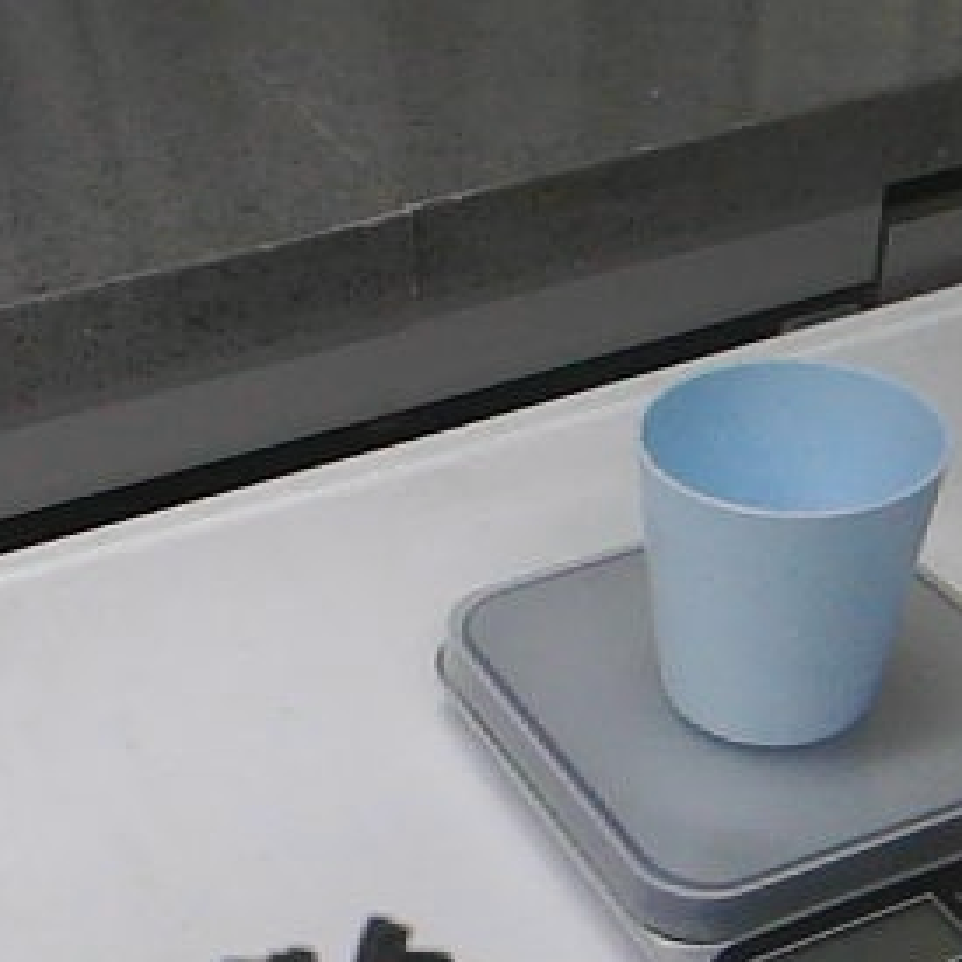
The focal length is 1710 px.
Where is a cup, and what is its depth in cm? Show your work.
Location: (792, 477)
Opposite edges: (794, 362), (794, 743)
Apparent size = 743 - 362 = 381 px
Physical size ≈ 10.0 cm
Distance from the camera = focal length × physical size / apparent size = 1710 × 10.0 / 381 = 44.9 cm
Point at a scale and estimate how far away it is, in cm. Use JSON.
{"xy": [932, 890], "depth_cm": 43.6}
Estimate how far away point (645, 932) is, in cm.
43.7
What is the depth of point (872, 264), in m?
0.725
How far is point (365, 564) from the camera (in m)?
0.607
